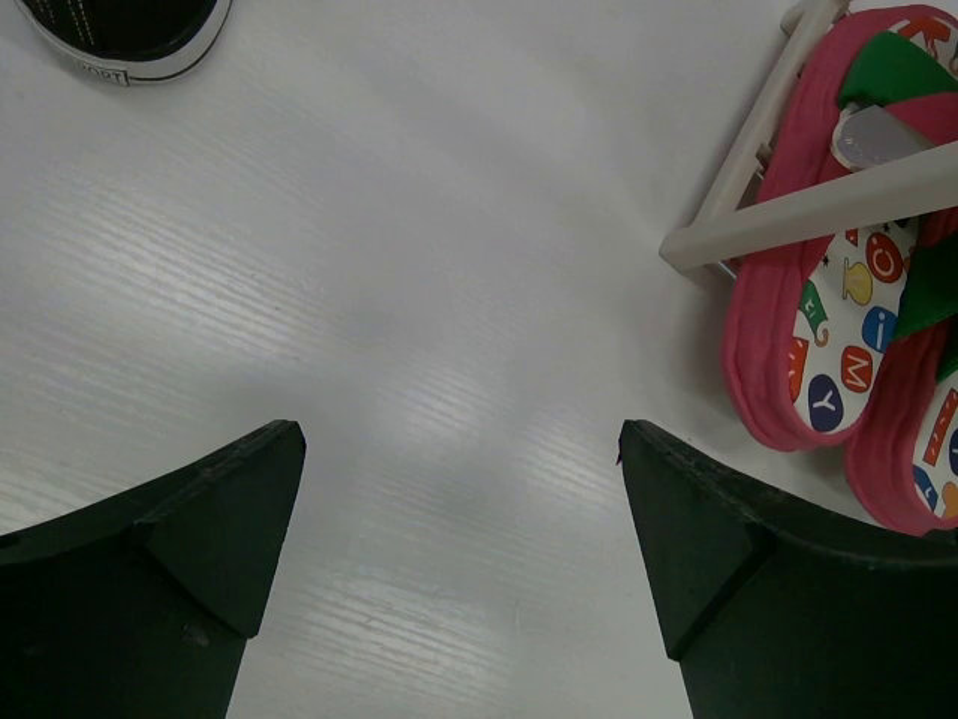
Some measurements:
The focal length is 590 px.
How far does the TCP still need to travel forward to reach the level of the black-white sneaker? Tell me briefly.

Roughly 126 mm.

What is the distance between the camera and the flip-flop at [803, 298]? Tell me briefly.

Its depth is about 263 mm.

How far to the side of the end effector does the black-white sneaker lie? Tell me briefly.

Probably 114 mm to the left.

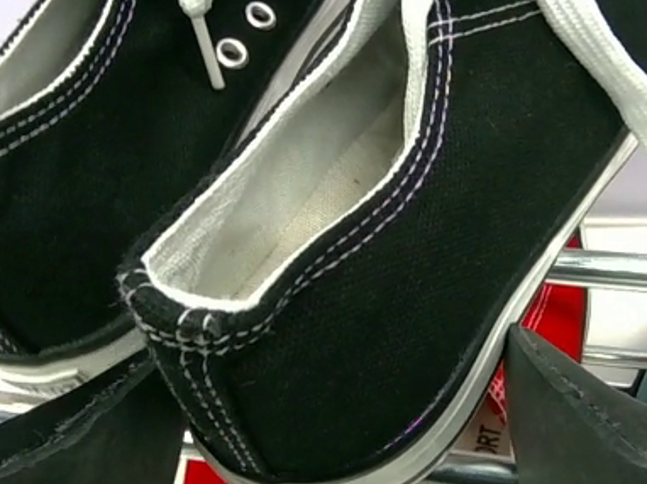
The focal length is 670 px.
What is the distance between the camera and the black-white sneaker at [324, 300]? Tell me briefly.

Its depth is about 110 mm.

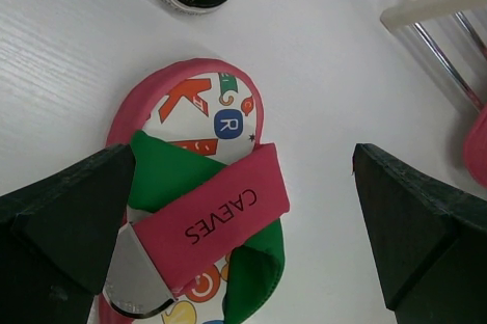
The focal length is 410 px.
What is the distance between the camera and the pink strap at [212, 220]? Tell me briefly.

Its depth is about 233 mm.

